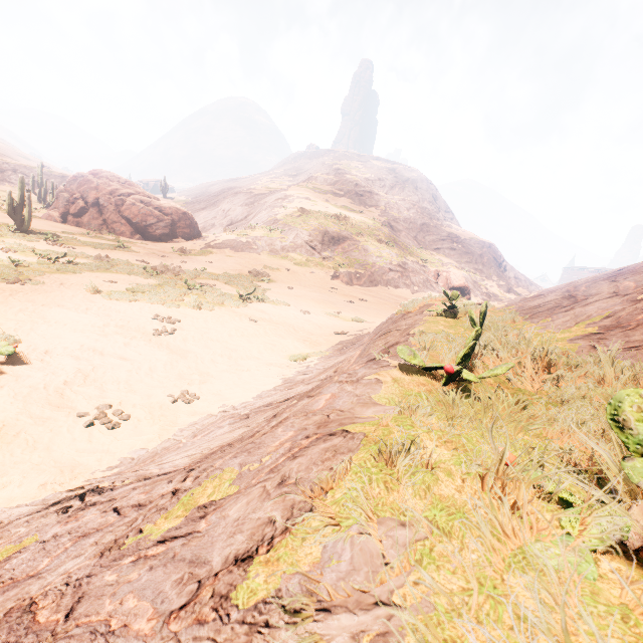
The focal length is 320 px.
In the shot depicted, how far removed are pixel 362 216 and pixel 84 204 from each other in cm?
3277

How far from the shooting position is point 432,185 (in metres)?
68.7

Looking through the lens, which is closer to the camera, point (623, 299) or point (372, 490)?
point (372, 490)

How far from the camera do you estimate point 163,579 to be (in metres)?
0.97

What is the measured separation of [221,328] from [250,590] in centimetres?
975

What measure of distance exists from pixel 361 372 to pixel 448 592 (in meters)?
1.54

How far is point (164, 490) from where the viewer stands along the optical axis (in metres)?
1.73

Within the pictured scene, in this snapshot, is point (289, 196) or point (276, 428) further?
point (289, 196)

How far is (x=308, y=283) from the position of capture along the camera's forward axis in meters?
23.1

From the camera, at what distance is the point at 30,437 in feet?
13.6

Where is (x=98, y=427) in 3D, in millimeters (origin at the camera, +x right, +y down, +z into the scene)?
(-3212, 1530, 4641)

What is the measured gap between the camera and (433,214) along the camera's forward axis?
6269 cm

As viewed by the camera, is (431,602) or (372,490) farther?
(372,490)

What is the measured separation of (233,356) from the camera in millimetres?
8164

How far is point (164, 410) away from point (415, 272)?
3218cm

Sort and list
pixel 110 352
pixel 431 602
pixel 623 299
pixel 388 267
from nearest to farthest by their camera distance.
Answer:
pixel 431 602
pixel 623 299
pixel 110 352
pixel 388 267

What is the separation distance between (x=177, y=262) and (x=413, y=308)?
16833 millimetres

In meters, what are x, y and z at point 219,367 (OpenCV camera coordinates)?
(-2.33, 1.04, 7.34)

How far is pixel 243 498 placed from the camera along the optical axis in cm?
131

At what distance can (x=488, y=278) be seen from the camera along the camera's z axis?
5059 cm

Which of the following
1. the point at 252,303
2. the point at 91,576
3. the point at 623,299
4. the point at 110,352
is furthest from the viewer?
the point at 252,303

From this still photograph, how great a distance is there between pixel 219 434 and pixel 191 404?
6.53 ft

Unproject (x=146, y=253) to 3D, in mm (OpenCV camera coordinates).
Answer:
(-11196, -4331, 20531)
